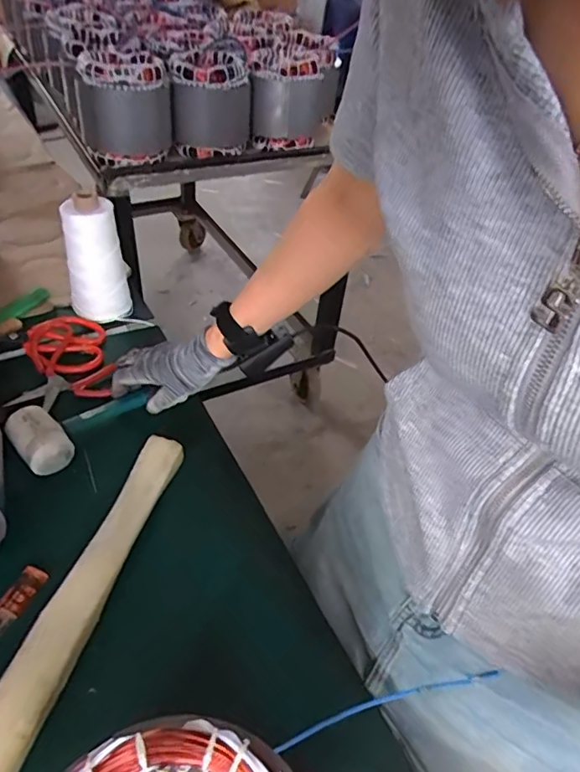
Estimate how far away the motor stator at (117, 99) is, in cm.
98.3
